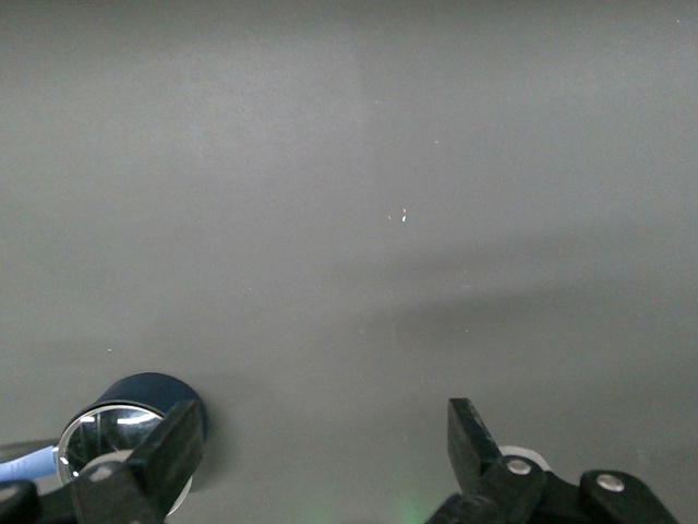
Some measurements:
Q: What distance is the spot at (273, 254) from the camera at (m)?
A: ~0.562 meters
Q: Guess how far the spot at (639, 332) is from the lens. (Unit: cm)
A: ~60.0 centimeters
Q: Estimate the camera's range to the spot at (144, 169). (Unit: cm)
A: ~53.2 centimeters
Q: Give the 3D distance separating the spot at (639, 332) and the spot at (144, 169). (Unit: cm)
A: ~71.2 centimeters
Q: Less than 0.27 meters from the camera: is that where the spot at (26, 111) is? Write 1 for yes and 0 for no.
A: 0
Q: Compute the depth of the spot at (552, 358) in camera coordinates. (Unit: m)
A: ~0.607 meters
